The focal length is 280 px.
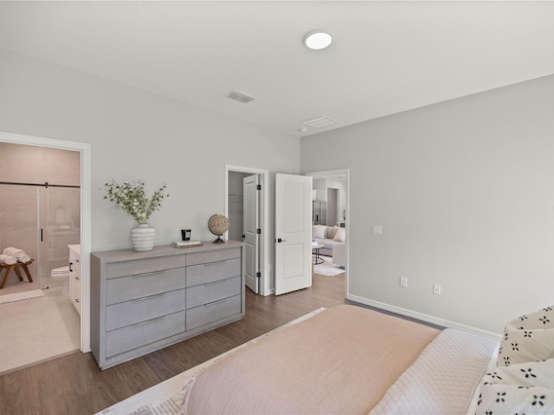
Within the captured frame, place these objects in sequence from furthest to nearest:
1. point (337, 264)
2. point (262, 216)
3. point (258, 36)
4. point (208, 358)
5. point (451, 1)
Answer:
1. point (337, 264)
2. point (262, 216)
3. point (208, 358)
4. point (258, 36)
5. point (451, 1)

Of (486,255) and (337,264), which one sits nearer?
(486,255)

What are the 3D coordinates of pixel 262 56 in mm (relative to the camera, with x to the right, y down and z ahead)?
(-122, -1307, 2391)

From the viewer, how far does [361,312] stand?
2185 mm

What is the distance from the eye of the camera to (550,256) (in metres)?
2.69

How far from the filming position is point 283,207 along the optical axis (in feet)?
14.9

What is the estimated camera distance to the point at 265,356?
1.51 m

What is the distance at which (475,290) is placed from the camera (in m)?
3.13

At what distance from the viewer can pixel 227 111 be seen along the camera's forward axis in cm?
375

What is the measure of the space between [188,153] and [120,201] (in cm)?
107

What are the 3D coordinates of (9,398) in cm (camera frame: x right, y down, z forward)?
(-196, 140, 203)

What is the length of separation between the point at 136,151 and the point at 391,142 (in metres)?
3.24

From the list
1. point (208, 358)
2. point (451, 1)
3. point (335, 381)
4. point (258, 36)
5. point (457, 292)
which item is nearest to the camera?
point (335, 381)

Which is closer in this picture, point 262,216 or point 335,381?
point 335,381

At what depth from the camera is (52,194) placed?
17.4 ft

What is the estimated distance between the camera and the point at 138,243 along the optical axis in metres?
2.80

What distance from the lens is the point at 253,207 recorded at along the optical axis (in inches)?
183

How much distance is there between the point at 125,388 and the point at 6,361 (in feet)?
4.16

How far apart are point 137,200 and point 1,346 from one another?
195 centimetres

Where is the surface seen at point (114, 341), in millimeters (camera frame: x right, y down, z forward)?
(-1447, 1195, 2470)

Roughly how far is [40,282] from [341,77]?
5969mm

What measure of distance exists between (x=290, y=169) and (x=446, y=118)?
243 centimetres

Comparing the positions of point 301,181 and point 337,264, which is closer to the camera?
point 301,181
